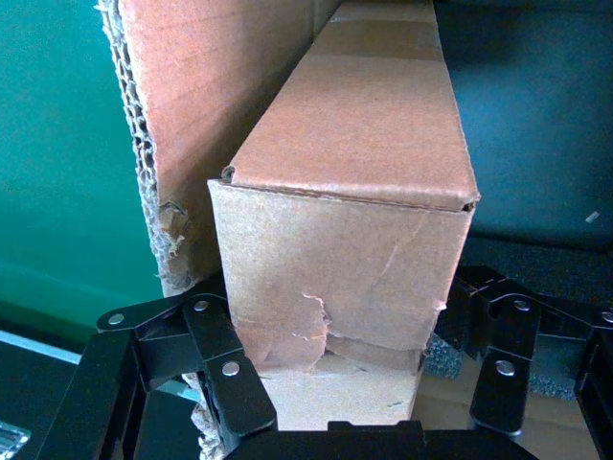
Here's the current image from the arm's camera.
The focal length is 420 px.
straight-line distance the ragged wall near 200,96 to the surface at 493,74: 22.7 cm.
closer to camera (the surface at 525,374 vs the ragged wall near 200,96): The surface at 525,374.
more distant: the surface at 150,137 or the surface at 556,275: The surface at 556,275.
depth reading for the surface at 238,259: 10.6 cm.
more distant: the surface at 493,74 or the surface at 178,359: The surface at 493,74.
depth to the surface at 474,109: 28.6 cm.
